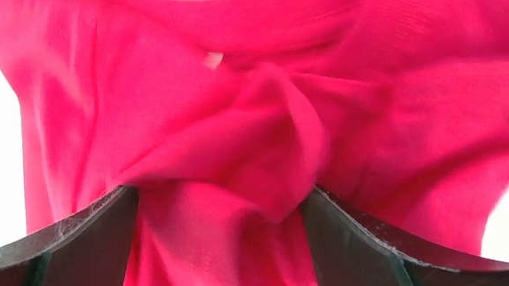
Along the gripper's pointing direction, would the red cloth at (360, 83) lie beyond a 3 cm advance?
no
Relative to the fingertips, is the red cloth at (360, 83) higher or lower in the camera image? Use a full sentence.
The red cloth at (360, 83) is higher in the camera image.
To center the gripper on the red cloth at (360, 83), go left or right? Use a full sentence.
The lateral correction needed for the red cloth at (360, 83) is to the right.
